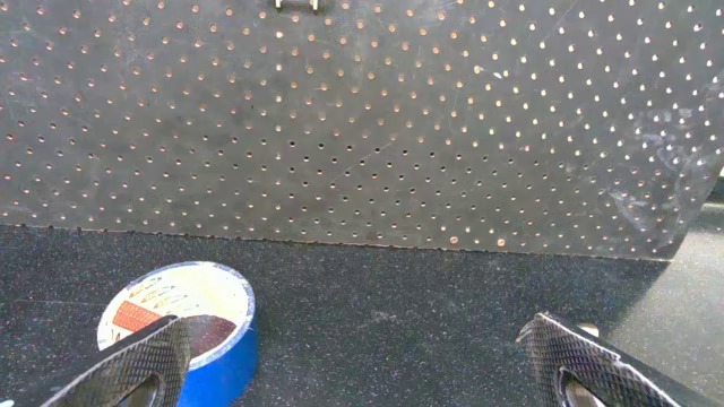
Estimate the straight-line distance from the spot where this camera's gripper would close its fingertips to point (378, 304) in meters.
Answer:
0.220

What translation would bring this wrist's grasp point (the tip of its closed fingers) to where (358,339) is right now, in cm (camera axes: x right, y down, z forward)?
(-0.2, 7.0, 18.0)

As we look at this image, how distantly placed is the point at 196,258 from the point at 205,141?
0.107 m

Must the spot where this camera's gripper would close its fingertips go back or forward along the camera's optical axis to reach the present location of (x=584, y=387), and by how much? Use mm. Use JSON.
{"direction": "back", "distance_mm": 19}

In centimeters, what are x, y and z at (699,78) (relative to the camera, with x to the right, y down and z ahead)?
(27.7, -10.5, 30.0)

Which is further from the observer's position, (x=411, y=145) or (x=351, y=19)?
(x=411, y=145)

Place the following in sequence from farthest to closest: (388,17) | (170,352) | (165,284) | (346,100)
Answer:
(346,100) > (388,17) > (165,284) > (170,352)

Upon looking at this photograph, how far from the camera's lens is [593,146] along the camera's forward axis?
12.86 inches

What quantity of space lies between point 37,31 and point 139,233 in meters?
0.185

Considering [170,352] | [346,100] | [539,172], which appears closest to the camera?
[170,352]

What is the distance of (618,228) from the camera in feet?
1.211

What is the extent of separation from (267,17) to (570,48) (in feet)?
0.774

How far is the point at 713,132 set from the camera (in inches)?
12.66

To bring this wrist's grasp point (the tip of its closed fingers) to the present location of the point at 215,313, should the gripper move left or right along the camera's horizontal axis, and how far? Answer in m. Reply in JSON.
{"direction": "left", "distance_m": 0.108}

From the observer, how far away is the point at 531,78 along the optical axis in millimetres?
299

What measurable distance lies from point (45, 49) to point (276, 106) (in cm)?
19.0

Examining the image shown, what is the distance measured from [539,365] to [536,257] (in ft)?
1.049

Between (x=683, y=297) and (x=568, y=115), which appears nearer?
(x=568, y=115)

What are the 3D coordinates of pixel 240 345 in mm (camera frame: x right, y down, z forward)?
(-71, 82, 218)

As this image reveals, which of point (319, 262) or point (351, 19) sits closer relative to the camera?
point (351, 19)

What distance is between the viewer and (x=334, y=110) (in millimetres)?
312

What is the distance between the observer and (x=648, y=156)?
0.332 meters

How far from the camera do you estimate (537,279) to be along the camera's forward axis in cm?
35.6

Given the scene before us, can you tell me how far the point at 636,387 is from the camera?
0.210 feet

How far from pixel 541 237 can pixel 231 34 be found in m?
0.340

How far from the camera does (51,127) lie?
1.065 ft

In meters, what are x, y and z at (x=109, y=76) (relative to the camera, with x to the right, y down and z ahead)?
(-0.207, -0.108, 0.304)
